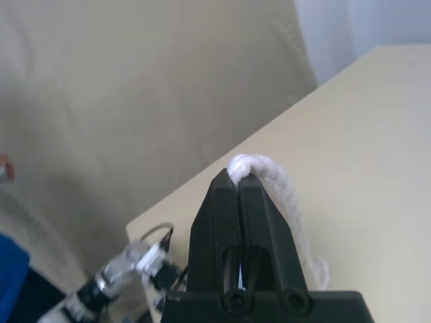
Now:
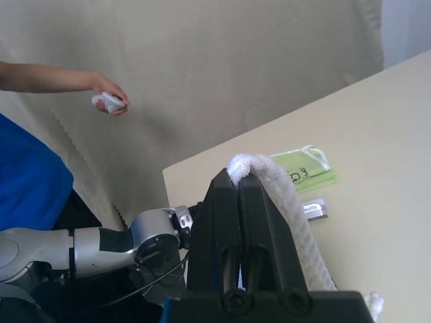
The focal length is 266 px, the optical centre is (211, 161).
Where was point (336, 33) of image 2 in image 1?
[268, 63]
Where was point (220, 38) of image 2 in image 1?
[162, 86]
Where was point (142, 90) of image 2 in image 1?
[95, 149]
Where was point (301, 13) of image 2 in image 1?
[232, 51]
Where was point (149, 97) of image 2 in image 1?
[103, 154]
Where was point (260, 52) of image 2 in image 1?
[204, 92]
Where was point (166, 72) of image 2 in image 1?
[116, 127]
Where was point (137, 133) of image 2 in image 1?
[98, 192]
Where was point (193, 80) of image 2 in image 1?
[145, 129]
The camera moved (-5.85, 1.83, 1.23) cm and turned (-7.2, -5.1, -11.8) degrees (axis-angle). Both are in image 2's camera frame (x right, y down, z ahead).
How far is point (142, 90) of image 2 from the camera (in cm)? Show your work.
In image 1: (95, 149)
Lens distortion: small
With the camera's turn undone = (95, 149) rotated by (7.2, 5.1, 11.8) degrees = (128, 95)
Shift in x = 128 - 142 = -14 px
Pixels from centre = 128 - 211 = -83 px
Depth = (focal length * move right - pixels from centre * move ahead) / shift = (266 * (-5.85) - (-83) * 1.23) / (-14) = (-1556.1 - (-102.09)) / (-14) = -1454.01 / (-14) = 103.9 cm
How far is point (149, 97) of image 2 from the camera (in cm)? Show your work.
In image 1: (103, 154)
Lens distortion: small
With the camera's turn undone = (103, 154) rotated by (7.2, 5.1, 11.8) degrees = (135, 102)
Shift in x = 135 - 149 = -14 px
Pixels from centre = 135 - 211 = -76 px
Depth = (focal length * move right - pixels from centre * move ahead) / shift = (266 * (-5.85) - (-76) * 1.23) / (-14) = (-1556.1 - (-93.48)) / (-14) = -1462.62 / (-14) = 104.5 cm
